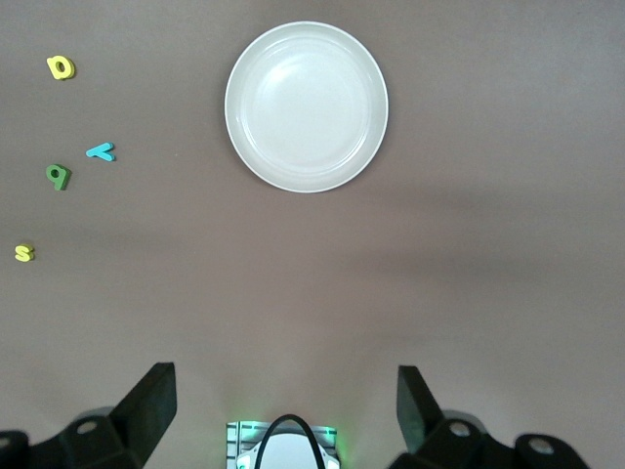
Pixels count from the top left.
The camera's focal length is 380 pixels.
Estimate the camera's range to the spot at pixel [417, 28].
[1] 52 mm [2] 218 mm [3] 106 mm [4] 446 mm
[4]
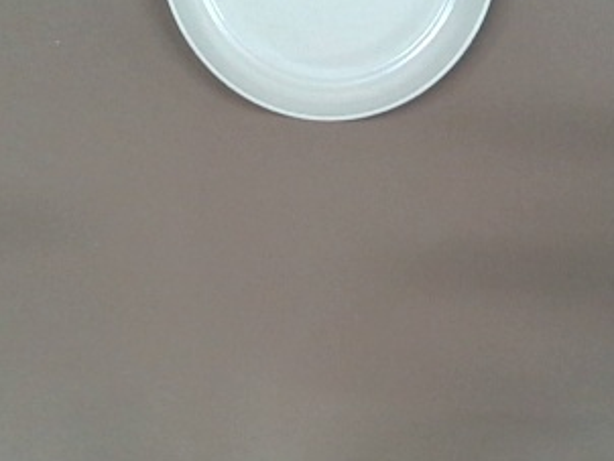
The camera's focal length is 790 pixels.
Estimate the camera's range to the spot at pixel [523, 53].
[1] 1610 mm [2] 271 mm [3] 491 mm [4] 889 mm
[3]
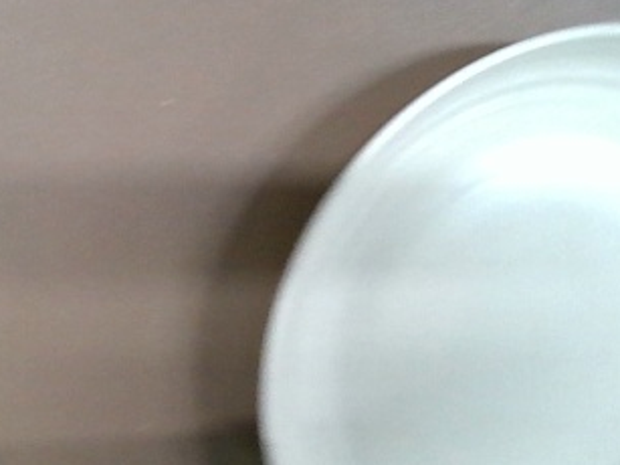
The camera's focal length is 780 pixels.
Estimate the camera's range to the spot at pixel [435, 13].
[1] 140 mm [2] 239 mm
[2]
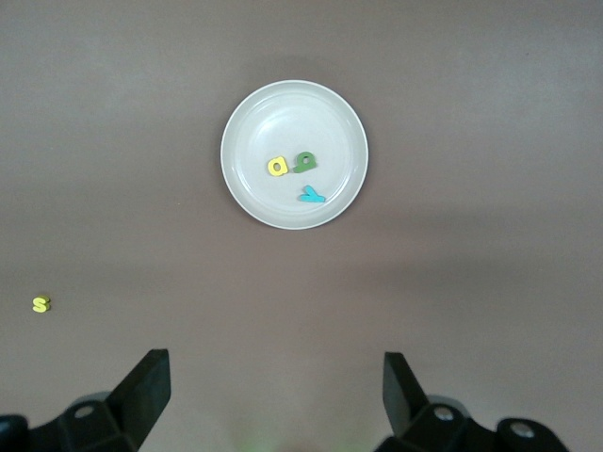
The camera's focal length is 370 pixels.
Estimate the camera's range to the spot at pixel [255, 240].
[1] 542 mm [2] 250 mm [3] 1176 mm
[1]
